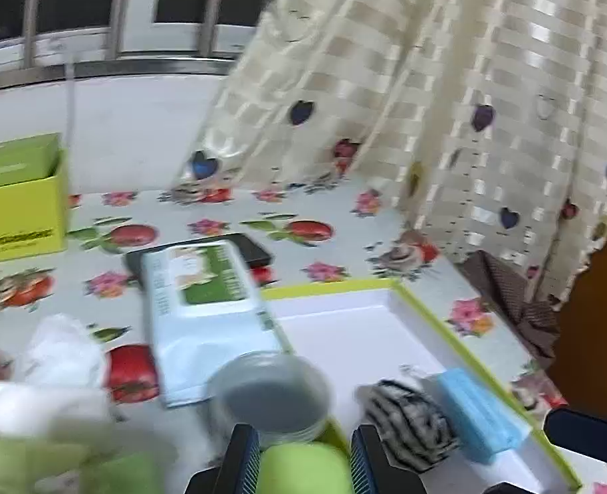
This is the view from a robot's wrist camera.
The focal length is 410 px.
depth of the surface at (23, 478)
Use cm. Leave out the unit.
15
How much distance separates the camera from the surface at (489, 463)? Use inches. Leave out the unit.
10
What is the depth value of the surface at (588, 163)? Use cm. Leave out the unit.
75
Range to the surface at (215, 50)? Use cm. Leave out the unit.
60
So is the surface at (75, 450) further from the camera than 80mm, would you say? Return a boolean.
true
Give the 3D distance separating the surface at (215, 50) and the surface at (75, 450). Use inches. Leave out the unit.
24
